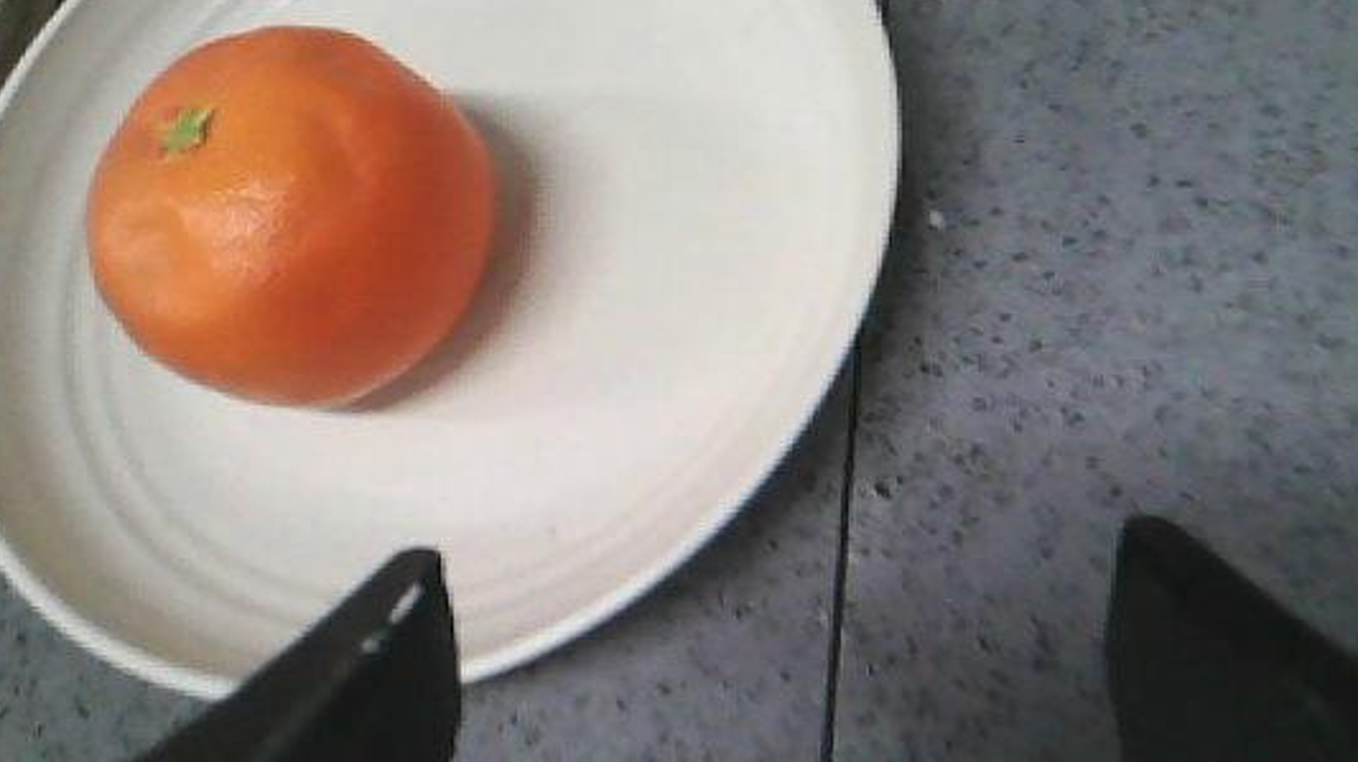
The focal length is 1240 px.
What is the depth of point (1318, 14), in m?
0.248
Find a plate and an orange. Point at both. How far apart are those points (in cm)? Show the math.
Plate: pixel (656, 159), depth ≈ 26.3 cm
Orange: pixel (286, 212), depth ≈ 21.0 cm
Difference in the image plane ≈ 5.8 cm
Depth difference = 26.3 - 21.0 = 5.3 cm
Distance = sqrt(difference in the image plane^2 + depth difference^2) = sqrt(5.8^2 + 5.3^2) = 7.9 cm
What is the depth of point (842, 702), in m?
0.209
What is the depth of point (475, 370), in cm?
25.0
